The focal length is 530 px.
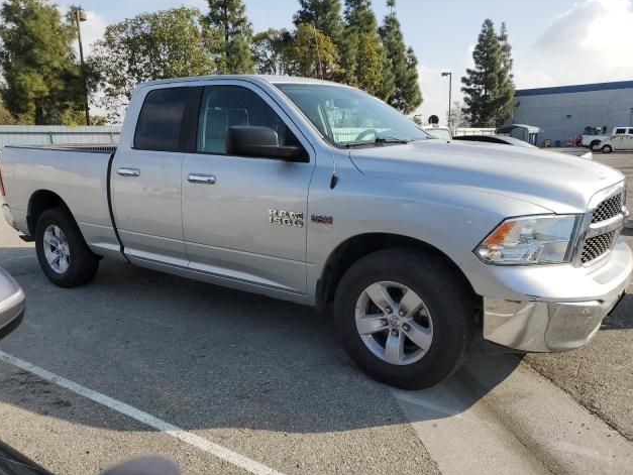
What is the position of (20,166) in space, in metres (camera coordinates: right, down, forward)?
(-3.07, -0.73, 5.55)

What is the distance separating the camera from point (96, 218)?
4884mm

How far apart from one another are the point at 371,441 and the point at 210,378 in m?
1.20

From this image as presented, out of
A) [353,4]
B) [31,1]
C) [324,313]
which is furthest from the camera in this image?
[353,4]

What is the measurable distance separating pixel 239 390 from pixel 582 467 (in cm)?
191

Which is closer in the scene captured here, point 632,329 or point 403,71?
point 632,329

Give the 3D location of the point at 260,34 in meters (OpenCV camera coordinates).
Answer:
(-4.39, -16.06, 42.19)

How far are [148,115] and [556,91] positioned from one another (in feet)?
224

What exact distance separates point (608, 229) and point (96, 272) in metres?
4.84

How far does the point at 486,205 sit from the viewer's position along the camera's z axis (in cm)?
280

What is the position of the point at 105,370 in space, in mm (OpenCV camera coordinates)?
(-1420, 897, 3598)

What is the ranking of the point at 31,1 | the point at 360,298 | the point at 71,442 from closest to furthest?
1. the point at 71,442
2. the point at 360,298
3. the point at 31,1

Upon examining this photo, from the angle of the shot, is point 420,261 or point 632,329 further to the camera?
point 632,329

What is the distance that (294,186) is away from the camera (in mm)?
3503

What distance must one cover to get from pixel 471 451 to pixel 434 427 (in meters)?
0.26

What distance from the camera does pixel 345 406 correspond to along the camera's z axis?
122 inches

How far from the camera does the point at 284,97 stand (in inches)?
149

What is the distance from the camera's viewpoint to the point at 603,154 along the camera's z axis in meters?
40.3

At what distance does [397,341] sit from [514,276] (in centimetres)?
84

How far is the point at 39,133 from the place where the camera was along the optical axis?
25.8 m

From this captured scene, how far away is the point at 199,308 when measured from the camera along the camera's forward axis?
486cm

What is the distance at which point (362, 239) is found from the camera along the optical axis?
133 inches

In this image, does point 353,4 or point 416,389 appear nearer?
point 416,389
